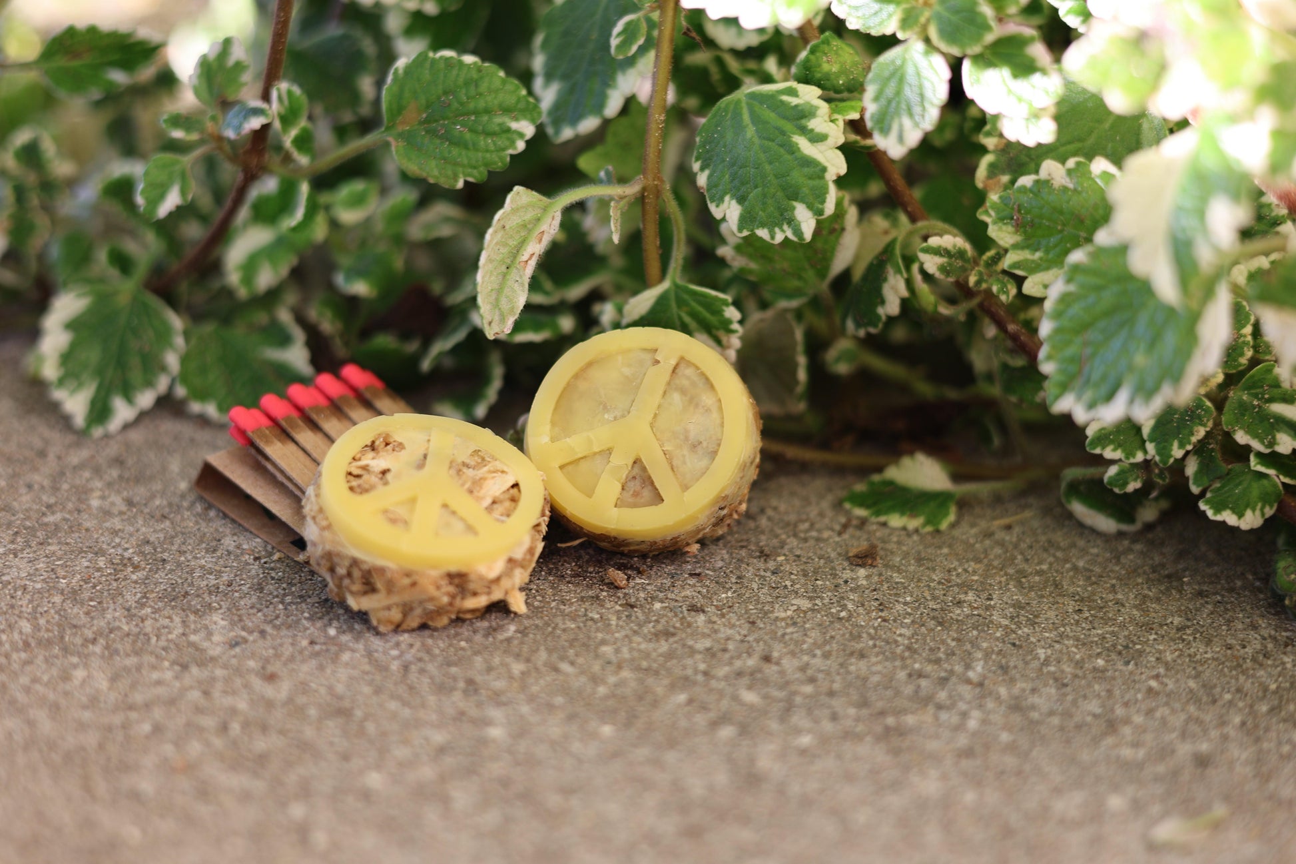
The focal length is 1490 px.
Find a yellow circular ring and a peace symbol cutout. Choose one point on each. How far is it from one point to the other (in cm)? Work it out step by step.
Yellow circular ring: at (666, 509), depth ≈ 27.1 cm
Peace symbol cutout: at (638, 431), depth ≈ 27.5 cm
Gap in the image plane ≈ 1.5 cm
Depth gap = 27.5 - 27.1 = 0.4 cm
Straight-line distance = √(gap in the image plane² + depth gap²) = √(1.5² + 0.4²) = 1.6 cm
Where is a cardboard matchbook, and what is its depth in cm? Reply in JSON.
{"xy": [289, 451], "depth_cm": 28.4}
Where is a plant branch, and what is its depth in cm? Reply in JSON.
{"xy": [920, 216], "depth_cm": 29.9}
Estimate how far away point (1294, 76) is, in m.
0.229
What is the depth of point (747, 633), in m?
0.262
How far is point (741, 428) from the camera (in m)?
0.276
